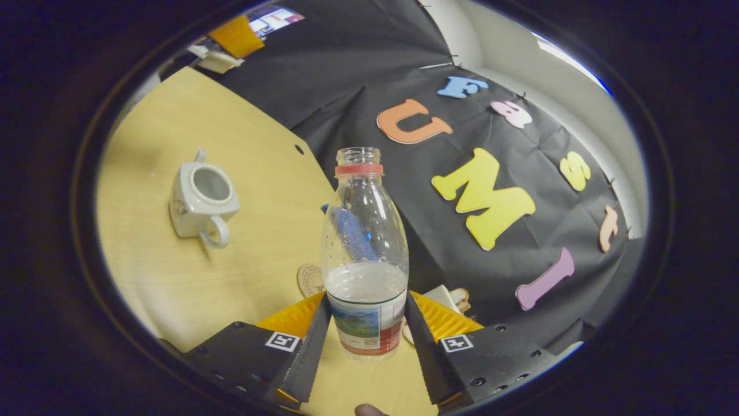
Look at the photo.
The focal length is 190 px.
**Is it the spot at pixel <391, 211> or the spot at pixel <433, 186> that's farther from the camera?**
My answer is the spot at pixel <433, 186>.

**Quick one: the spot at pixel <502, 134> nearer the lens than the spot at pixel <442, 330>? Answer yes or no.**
no

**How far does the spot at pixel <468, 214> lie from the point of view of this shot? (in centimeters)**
Around 62.7 cm.

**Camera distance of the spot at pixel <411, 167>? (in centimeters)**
Approximately 74.3 cm.

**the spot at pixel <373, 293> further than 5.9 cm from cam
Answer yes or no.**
yes

